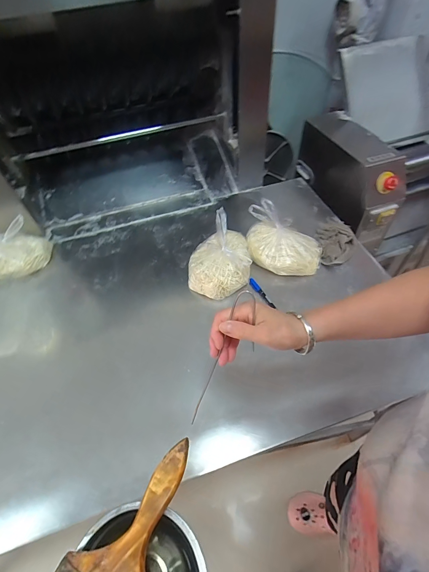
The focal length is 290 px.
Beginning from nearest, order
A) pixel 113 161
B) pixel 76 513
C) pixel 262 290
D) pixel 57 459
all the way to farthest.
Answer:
pixel 76 513 < pixel 57 459 < pixel 262 290 < pixel 113 161

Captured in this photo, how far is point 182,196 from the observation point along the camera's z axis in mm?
1025

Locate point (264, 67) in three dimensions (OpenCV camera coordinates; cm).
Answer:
(14.2, -61.9, 83.3)

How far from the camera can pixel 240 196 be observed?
1028mm

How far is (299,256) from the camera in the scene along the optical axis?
762 millimetres

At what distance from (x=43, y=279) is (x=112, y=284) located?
22.4cm

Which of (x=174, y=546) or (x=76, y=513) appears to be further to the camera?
(x=76, y=513)

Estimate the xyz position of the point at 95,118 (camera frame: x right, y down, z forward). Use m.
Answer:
(-0.362, -0.506, 0.894)

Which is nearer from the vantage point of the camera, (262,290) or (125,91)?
(262,290)

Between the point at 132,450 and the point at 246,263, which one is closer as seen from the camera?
the point at 132,450

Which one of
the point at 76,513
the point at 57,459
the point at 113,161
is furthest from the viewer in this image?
the point at 113,161

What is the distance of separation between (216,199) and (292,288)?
43.1cm

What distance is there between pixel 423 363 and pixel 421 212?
0.749 meters

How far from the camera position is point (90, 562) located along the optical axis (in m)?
0.289

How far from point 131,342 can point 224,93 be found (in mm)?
819

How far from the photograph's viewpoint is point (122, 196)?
1041 mm

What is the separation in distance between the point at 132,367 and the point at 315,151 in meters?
0.930

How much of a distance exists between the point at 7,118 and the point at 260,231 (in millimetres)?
754

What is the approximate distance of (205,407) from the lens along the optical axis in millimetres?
597

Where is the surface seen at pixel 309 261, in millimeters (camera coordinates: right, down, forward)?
(249, -63, 772)

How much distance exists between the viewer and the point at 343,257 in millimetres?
784

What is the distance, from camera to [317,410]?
1.970 feet

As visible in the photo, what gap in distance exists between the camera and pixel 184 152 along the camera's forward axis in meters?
1.092
